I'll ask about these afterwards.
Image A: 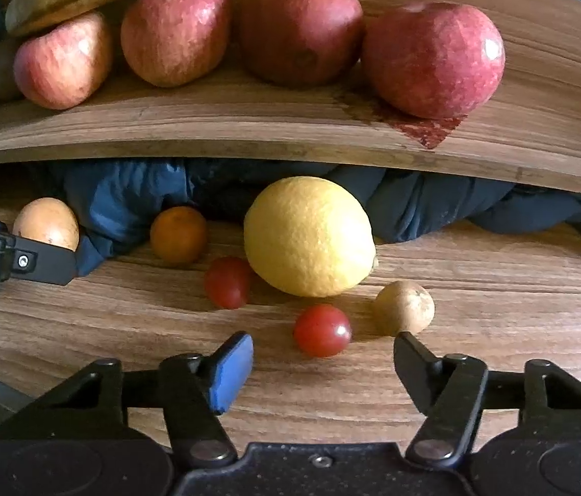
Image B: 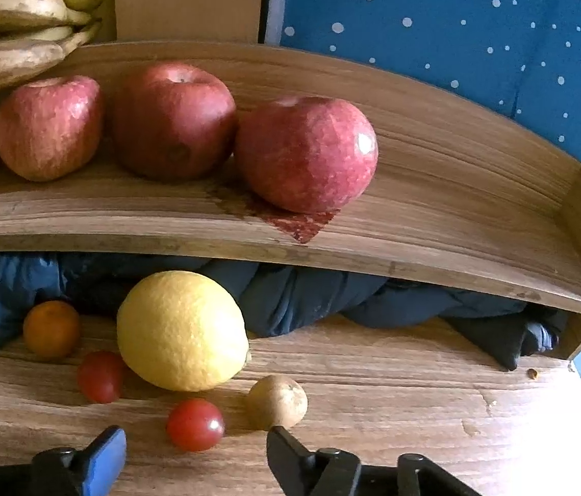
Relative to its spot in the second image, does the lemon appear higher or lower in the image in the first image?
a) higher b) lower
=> a
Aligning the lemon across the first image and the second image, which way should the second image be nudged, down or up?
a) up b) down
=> a
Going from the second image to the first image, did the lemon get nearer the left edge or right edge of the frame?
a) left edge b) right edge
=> b
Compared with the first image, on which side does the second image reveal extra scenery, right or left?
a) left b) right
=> b
